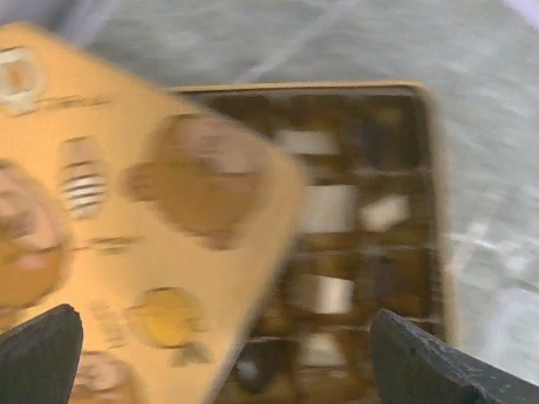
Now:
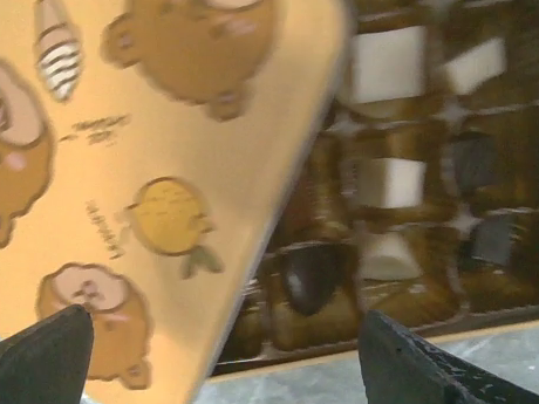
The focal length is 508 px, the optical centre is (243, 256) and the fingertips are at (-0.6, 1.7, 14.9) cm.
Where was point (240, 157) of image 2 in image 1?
[227, 277]
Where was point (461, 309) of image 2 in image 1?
[371, 391]
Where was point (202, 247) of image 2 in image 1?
[194, 343]
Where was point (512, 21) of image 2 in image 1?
[410, 188]
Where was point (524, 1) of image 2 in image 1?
[416, 177]
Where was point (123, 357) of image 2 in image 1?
out of view
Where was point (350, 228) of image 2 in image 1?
[293, 327]
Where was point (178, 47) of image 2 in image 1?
[186, 193]
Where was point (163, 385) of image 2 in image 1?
out of view
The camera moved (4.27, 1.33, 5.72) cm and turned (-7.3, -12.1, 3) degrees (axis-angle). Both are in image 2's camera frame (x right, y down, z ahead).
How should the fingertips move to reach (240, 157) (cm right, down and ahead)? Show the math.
Match in image 1: (227, 277)
Lens distortion: small
Without the rotation = (227, 277) rotated by (7.3, 12.1, -3) degrees = (335, 210)
Disparity in x = 335 - 240 = 95 px
Pixels from centre = 335 - 243 = 92 px
Depth = (focal length * move right - pixels from centre * move ahead) / disparity = (508 * 4.27 - 92 * 5.72) / 95 = (2169.16 - 526.24) / 95 = 1642.92 / 95 = 17.3 cm
Right of the camera = (x - centre x) * depth / focal length = (240 - 243) * 17.3 / 508 = -0.1 cm
Down from the camera = (y - centre y) * depth / focal length = (157 - 256) * 17.3 / 508 = -3.4 cm
From the fingertips = (right, down, depth) - fingertips = (-0.1, -3.4, 17.3) - (-0.6, 1.7, 14.9) = (0.5, -5.1, 2.4) cm
Would the fingertips close on that exact spot? no
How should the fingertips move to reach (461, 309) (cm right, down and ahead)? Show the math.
Match in image 1: (371, 391)
Lens distortion: small
Without the rotation = (371, 391) rotated by (7.3, 12.1, -3) degrees = (494, 321)
Disparity in x = 494 - 461 = 33 px
Pixels from centre = 494 - 243 = 251 px
Depth = (focal length * move right - pixels from centre * move ahead) / disparity = (508 * 4.27 - 251 * 5.72) / 33 = (2169.16 - 1435.72) / 33 = 733.44 / 33 = 22.2 cm
Right of the camera = (x - centre x) * depth / focal length = (461 - 243) * 22.2 / 508 = 9.5 cm
Down from the camera = (y - centre y) * depth / focal length = (309 - 256) * 22.2 / 508 = 2.3 cm
From the fingertips = (right, down, depth) - fingertips = (9.5, 2.3, 22.2) - (-0.6, 1.7, 14.9) = (10.1, 0.6, 7.3) cm
Would the fingertips close on that exact spot? no
